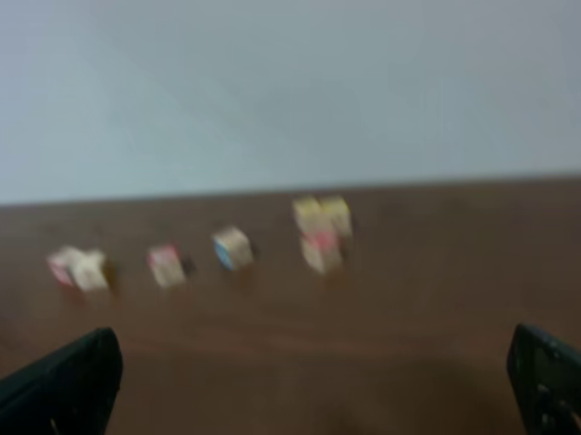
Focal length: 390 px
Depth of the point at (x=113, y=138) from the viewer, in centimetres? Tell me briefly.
Looking through the camera, the point at (x=113, y=138) is about 66.4cm away.
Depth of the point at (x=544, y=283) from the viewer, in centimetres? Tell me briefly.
Looking through the camera, the point at (x=544, y=283) is about 35.9cm away.
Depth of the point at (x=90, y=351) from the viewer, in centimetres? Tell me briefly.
Looking through the camera, the point at (x=90, y=351) is about 8.5cm away.
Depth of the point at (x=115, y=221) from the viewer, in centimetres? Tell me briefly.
Looking through the camera, the point at (x=115, y=221) is about 62.8cm away.
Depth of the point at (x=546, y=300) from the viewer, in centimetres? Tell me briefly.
Looking through the camera, the point at (x=546, y=300) is about 34.0cm away.
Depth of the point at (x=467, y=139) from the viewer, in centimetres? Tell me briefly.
Looking through the camera, the point at (x=467, y=139) is about 55.6cm away.
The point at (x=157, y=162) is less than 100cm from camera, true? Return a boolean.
true
